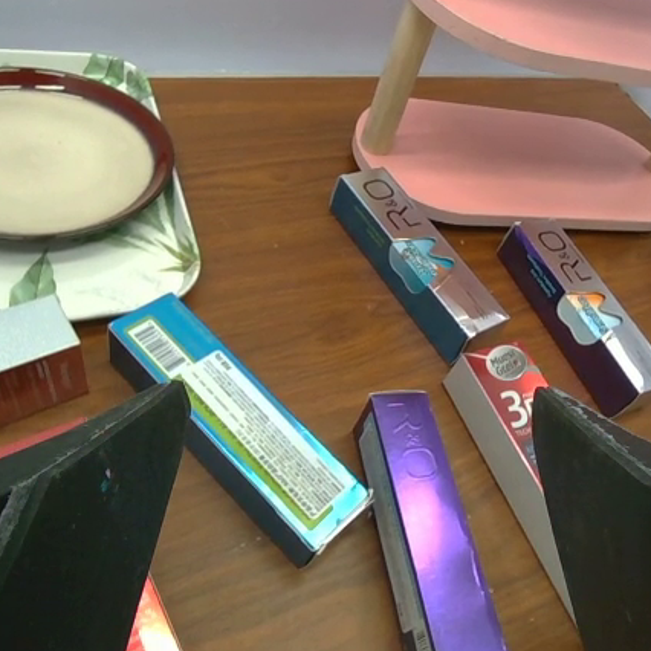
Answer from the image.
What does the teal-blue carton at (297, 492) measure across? approximately 5.8 cm
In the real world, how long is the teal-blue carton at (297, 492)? approximately 18.5 cm
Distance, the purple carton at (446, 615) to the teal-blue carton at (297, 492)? approximately 10.3 cm
